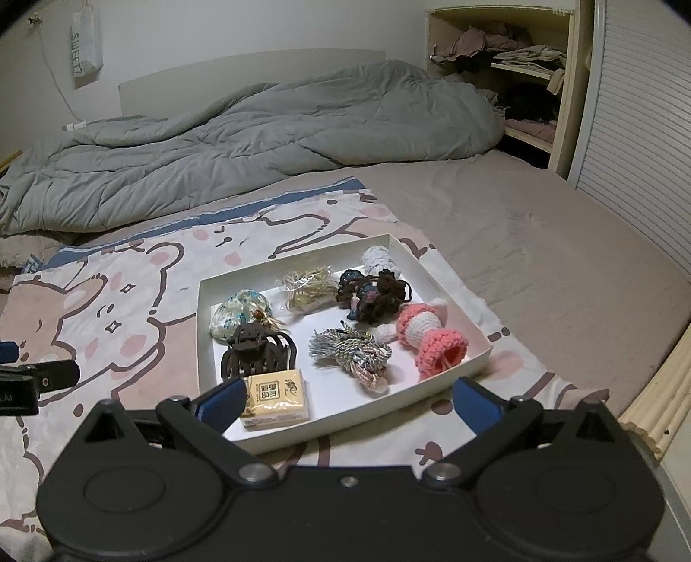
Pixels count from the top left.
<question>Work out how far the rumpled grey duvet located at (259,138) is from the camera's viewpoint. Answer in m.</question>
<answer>Close to 0.816 m.</answer>
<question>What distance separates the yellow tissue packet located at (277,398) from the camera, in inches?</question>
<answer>12.6 in.</answer>
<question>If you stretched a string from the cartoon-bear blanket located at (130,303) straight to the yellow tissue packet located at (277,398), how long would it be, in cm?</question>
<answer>It's about 36.4 cm.</answer>
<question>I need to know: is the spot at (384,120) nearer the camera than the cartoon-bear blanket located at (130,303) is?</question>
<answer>no</answer>
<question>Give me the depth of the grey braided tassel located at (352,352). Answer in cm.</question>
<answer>Looks like 35.8 cm.</answer>
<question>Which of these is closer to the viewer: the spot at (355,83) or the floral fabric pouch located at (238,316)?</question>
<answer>The floral fabric pouch located at (238,316) sits closer.</answer>
